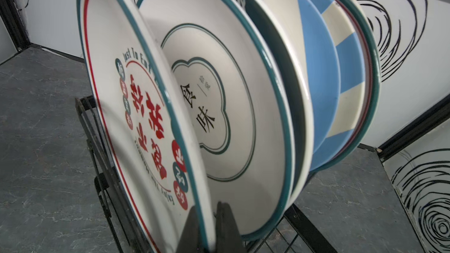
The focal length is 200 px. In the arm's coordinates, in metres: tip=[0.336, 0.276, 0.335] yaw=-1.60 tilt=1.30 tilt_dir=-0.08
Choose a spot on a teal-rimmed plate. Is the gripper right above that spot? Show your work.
Teal-rimmed plate: at (220, 59)
Going straight down, the gripper lands: below the picture
Gap right in the picture ≈ 0.000 m
Gap up in the picture ≈ 0.072 m
Picture right, in the arm's axes = (cos(yaw), sin(yaw)) = (cos(-1.60), sin(-1.60)) = (-0.029, -1.000)
Picture up, in the arm's axes = (-sin(yaw), cos(yaw)) = (1.000, -0.029)
Move = gap right · picture right + gap up · picture up = 0.000 · (-0.029, -1.000) + 0.072 · (1.000, -0.029) = (0.072, -0.002) m
Goal = tip + move = (0.336, 0.276) + (0.072, -0.002) = (0.408, 0.274) m
Distance to move = √(0.072² + (-0.002)²) = 0.072 m
Lined up (within 0.02 m)? 0.072 ≥ 0.02, so no
